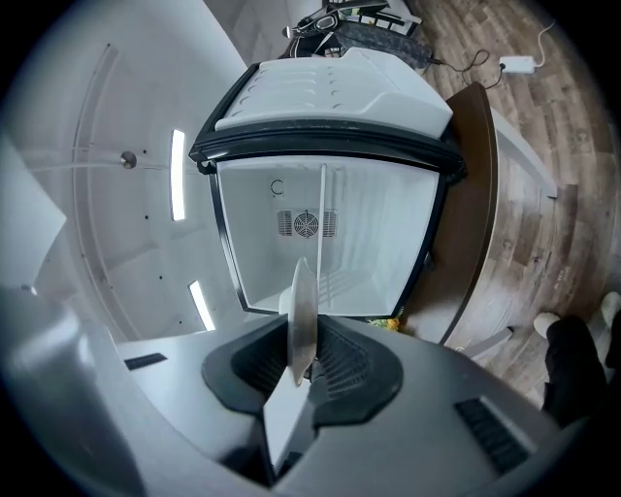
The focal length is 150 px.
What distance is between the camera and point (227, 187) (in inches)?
10.20

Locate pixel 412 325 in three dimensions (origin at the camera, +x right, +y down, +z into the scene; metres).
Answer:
(0.278, 0.216, 0.320)

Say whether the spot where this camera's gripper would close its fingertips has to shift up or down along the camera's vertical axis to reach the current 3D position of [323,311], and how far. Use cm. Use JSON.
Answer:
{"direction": "down", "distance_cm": 12.8}

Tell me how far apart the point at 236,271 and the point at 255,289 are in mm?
101

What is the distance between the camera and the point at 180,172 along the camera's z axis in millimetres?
1440

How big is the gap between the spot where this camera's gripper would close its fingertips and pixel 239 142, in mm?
238

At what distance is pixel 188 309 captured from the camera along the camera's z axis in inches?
101.35

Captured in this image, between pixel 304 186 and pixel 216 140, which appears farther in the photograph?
pixel 304 186

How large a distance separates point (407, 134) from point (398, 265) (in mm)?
293

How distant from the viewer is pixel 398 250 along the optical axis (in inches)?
13.61

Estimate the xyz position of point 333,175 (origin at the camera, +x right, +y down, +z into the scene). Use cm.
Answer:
(7.0, -21.3, 41.3)

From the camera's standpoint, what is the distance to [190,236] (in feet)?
8.780

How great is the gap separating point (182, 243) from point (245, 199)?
327.2 centimetres

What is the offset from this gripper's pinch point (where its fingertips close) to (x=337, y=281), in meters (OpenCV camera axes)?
(0.100, 0.071, 0.385)

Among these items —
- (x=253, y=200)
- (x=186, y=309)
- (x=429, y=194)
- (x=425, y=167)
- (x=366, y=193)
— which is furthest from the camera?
(x=186, y=309)

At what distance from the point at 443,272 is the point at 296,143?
0.365 m

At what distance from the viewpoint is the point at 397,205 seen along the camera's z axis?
34.6 centimetres

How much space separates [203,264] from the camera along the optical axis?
3.105 m

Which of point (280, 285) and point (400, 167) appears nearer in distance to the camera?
point (400, 167)

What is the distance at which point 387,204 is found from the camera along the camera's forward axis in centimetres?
40.3

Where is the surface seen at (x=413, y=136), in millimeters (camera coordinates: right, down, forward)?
(153, -162, 159)

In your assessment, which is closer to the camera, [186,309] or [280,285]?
[280,285]

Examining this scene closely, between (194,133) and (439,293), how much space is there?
3960 millimetres

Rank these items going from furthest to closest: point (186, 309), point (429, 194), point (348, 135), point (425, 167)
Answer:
point (186, 309) → point (429, 194) → point (425, 167) → point (348, 135)

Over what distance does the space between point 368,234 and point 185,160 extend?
354.6 cm

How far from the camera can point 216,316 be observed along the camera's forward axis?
139.33 inches

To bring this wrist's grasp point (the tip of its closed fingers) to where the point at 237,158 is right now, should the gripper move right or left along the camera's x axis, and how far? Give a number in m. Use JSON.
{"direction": "left", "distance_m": 0.121}
